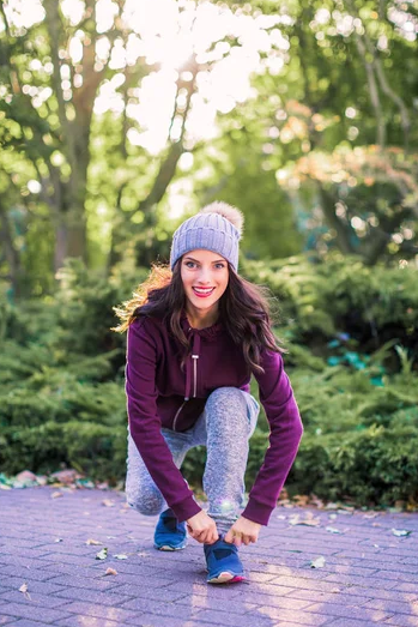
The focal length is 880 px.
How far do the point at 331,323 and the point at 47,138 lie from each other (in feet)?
21.7

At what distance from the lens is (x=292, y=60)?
60.5ft

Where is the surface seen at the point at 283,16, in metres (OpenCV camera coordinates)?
(1.24, -4.96, 14.57)

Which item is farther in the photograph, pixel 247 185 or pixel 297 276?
pixel 247 185

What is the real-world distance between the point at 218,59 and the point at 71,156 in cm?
251

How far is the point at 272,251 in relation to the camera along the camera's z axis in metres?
28.6

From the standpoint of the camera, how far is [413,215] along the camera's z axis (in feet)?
57.8

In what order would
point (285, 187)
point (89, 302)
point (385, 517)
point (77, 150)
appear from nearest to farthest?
point (385, 517)
point (89, 302)
point (77, 150)
point (285, 187)

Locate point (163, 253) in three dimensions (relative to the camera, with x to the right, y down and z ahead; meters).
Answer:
(-0.45, -0.59, 8.61)

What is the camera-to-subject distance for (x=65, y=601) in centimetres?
310

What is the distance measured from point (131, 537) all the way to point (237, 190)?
24.8 m

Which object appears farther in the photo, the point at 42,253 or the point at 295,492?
the point at 42,253

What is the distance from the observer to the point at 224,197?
93.9ft

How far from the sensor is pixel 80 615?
2.93 meters

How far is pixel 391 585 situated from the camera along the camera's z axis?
134 inches

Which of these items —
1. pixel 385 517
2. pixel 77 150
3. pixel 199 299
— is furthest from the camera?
pixel 77 150

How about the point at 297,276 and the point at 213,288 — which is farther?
the point at 297,276

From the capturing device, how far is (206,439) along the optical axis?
3.80 metres

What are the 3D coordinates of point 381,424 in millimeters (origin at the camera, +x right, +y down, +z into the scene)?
(1068, 690, 5427)

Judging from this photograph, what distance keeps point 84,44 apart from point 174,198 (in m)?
17.5

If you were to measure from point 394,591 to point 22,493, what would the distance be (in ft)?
9.52

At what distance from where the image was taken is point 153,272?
3894 millimetres

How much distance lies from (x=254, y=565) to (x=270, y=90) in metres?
17.9
